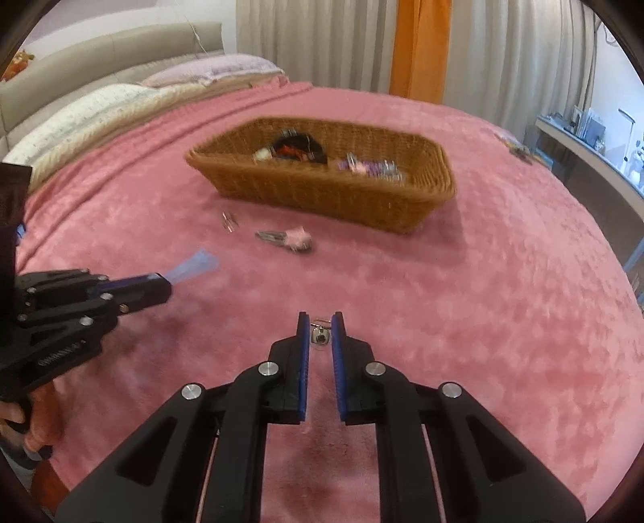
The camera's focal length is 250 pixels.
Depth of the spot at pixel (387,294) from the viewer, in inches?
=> 7.1
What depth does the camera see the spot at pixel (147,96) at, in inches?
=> 20.7
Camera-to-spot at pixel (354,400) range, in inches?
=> 2.7
